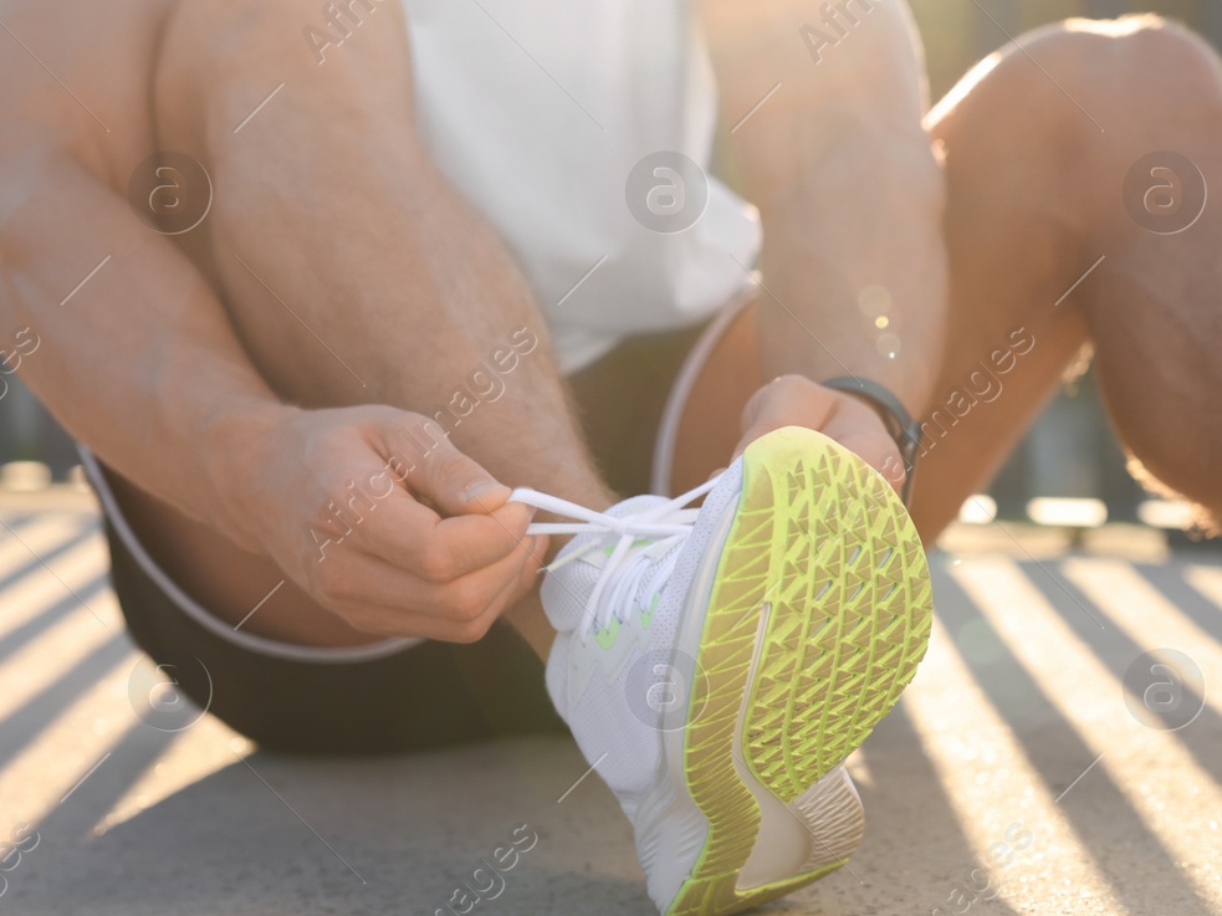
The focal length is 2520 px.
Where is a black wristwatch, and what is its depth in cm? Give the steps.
Location: (889, 418)
Edges: (857, 378), (915, 479)
Size in pixels = √((915 - 857)² + (479 - 378)²) = 116 px
True size ≈ 5.9 cm
Distance from the camera = focal length × true size / size in pixels = 2520 × 5.9 / 116 = 128.2 cm
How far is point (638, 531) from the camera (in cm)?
116.5
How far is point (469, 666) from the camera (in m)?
1.498
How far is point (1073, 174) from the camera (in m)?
1.405
